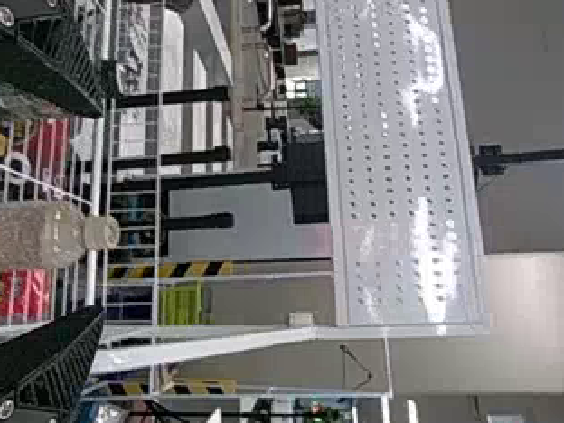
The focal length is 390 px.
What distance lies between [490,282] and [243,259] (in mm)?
1304

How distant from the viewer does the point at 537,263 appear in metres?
2.079

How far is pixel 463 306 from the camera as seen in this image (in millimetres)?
498

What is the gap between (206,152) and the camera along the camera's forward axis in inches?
71.18

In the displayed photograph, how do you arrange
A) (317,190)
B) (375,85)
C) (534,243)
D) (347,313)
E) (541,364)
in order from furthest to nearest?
1. (534,243)
2. (541,364)
3. (317,190)
4. (375,85)
5. (347,313)

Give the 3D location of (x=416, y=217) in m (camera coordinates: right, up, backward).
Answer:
(0.176, -0.008, -0.527)

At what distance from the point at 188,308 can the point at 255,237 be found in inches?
23.70

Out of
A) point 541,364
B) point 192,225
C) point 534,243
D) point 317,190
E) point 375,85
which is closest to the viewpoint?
point 375,85

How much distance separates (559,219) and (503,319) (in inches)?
29.60

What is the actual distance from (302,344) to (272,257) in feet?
1.616

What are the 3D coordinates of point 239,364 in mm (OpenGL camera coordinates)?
(-228, -811, -2072)

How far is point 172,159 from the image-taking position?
5.968 feet

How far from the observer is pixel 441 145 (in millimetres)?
547

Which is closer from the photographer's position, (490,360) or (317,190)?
(317,190)

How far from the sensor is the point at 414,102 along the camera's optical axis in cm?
56.4

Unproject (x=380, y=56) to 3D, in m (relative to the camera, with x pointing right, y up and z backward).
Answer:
(0.142, 0.225, -0.579)

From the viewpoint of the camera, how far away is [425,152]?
54.6 centimetres

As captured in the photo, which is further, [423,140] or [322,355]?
[322,355]

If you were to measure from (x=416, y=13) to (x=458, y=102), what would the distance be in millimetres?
151

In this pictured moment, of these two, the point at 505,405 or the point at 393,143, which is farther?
the point at 505,405

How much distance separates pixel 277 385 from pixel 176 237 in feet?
3.293

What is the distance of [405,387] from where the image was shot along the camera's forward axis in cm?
200.2

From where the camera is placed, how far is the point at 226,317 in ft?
7.008
